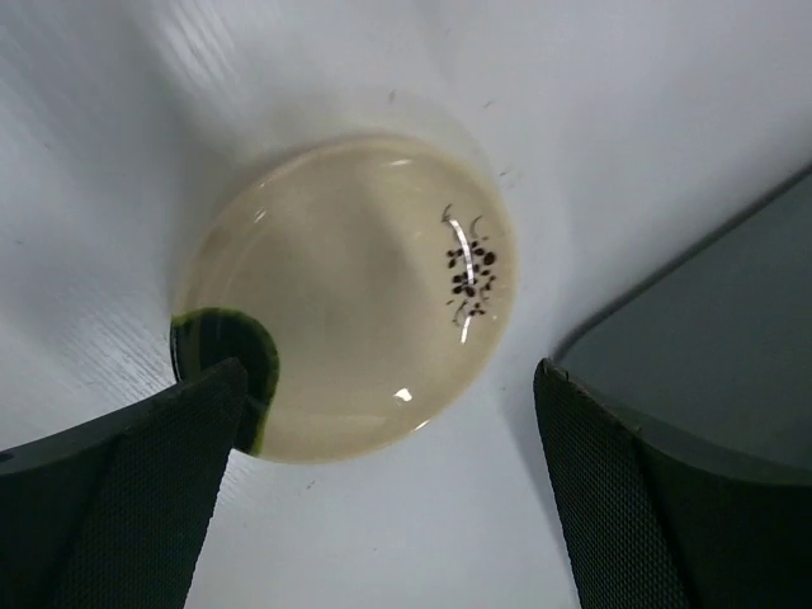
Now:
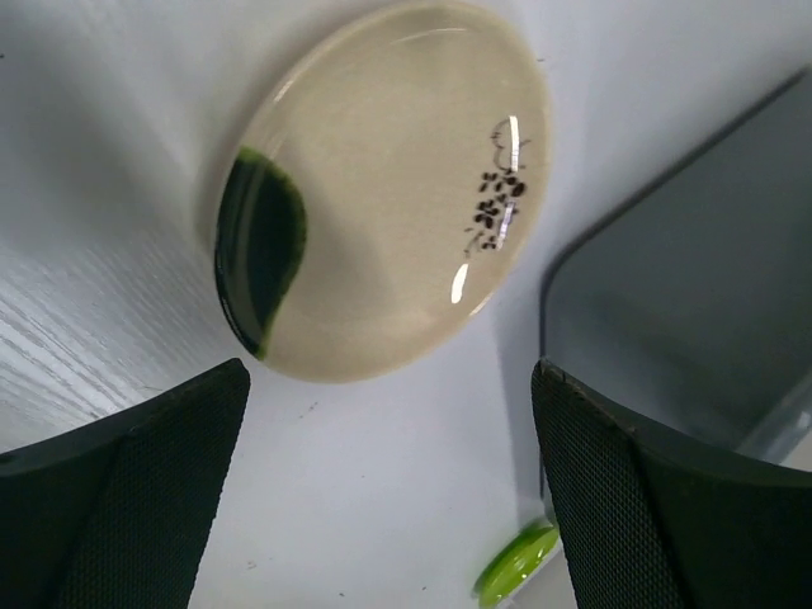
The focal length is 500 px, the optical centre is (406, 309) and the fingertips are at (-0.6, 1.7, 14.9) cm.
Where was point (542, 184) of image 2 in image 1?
[511, 250]
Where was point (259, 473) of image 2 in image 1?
[266, 550]
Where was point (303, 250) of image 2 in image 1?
[278, 359]
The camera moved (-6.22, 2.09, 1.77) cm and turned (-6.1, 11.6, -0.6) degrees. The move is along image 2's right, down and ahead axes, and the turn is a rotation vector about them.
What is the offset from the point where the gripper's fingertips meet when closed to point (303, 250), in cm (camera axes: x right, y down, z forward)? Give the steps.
In image 1: (278, 359)
Lens distortion: small
Corrected for the turn = (278, 359) rotated by (6.1, -11.6, 0.6) degrees = (163, 305)
Disparity in x = 163 − 303 = -140 px
Pixels from centre = 163 − 406 = -243 px
Depth = (focal length × move right − pixels from centre × move ahead) / disparity = (500 × (-6.22) − (-243) × 1.77) / (-140) = (-3110 − (-430.11)) / (-140) = -2679.89 / (-140) = 19.1 cm
Right of the camera = (x − centre x) × depth / focal length = (303 − 406) × 19.1 / 500 = -3.9 cm
Down from the camera = (y − centre y) × depth / focal length = (250 − 309) × 19.1 / 500 = -2.3 cm
Offset = (right, down, depth) − fingertips = (-3.9, -2.3, 19.1) − (-0.6, 1.7, 14.9) = (-3.3, -4.0, 4.2) cm
Is that point where the fingertips would close? no
